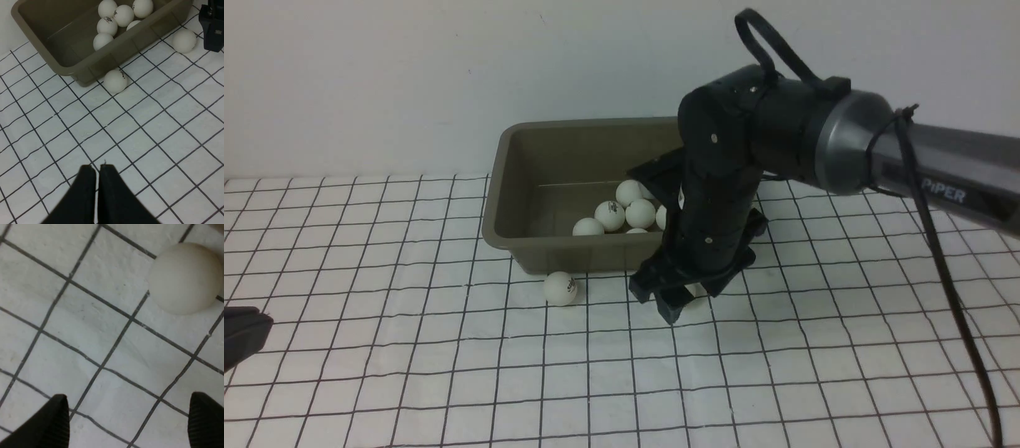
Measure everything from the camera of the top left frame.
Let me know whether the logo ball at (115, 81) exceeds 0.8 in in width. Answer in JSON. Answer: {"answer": true}
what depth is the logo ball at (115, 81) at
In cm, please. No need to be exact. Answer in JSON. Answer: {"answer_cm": 47}
